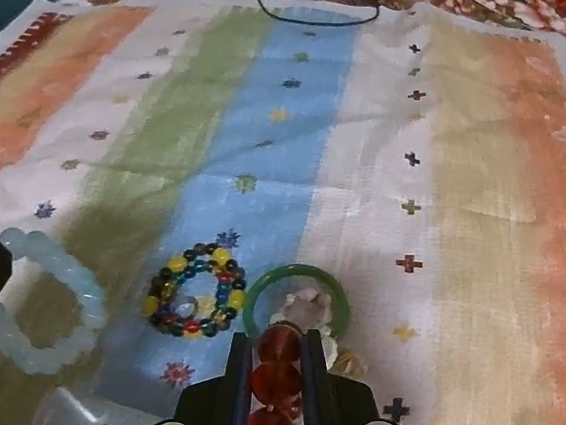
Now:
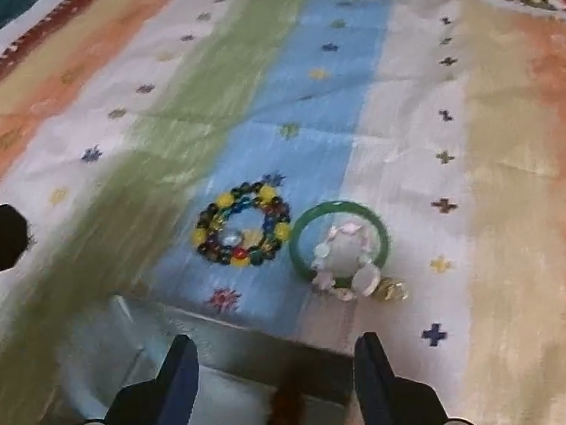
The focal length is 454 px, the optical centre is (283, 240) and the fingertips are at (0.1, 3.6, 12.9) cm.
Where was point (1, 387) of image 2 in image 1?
out of view
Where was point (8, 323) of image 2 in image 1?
out of view
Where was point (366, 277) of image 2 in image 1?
[324, 350]
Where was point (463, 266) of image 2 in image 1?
[428, 333]
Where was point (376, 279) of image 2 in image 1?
[334, 352]
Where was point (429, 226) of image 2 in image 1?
[392, 289]
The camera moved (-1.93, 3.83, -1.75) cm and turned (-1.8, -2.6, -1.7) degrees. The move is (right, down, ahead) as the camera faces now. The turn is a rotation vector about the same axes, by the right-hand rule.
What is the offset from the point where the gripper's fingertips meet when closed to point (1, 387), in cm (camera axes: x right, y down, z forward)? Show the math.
In image 1: out of view, so can't triangulate
Estimated depth ~ 26.0 cm
Right of the camera ~ -19.7 cm
Down from the camera ~ 10.3 cm
From the fingertips = (right, down, depth) - fingertips = (-19.7, 10.3, 26.0) - (0.1, 3.6, 12.9) = (-19.8, 6.7, 13.1) cm
Between the fingers? no
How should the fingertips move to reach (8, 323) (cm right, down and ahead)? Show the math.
In image 1: out of view, so can't triangulate
Estimated depth ~ 29.2 cm
Right of the camera ~ -20.7 cm
Down from the camera ~ 6.3 cm
From the fingertips = (right, down, depth) - fingertips = (-20.7, 6.3, 29.2) - (0.1, 3.6, 12.9) = (-20.8, 2.7, 16.3) cm
Between the fingers? no
